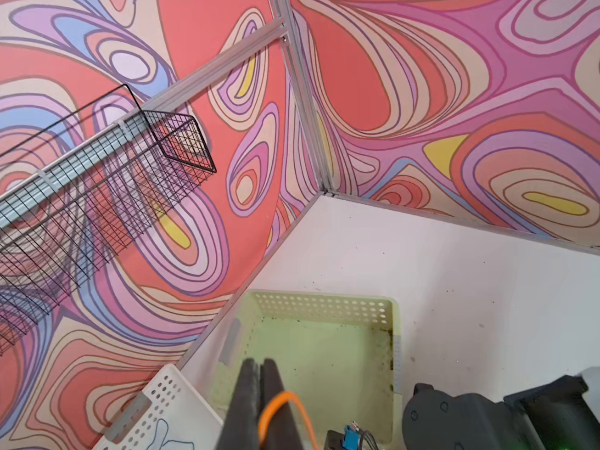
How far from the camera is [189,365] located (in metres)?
0.657

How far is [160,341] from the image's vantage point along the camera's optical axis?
64.6 cm

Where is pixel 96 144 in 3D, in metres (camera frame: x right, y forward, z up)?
(-0.312, 0.425, 0.115)

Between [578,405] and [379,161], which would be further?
[379,161]

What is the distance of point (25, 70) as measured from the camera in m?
0.375

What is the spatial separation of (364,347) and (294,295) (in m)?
0.149

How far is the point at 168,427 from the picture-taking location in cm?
56.8

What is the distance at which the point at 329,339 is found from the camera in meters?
0.620

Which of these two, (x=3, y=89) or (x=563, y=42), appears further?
(x=563, y=42)

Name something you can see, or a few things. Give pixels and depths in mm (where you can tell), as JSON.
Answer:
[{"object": "white basket", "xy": [147, 414], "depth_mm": 552}, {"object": "orange cable", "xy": [283, 394]}]

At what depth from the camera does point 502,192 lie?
0.706 m

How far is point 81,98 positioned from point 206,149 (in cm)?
21.6

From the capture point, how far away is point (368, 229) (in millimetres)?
797

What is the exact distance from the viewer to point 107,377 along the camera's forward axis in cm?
56.7

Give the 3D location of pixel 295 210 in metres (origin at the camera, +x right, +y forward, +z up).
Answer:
(-0.020, 0.918, 0.043)

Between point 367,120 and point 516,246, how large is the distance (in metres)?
0.385

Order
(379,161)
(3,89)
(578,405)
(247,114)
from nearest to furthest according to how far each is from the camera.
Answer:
(578,405)
(3,89)
(247,114)
(379,161)

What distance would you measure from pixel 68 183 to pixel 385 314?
57.6 centimetres
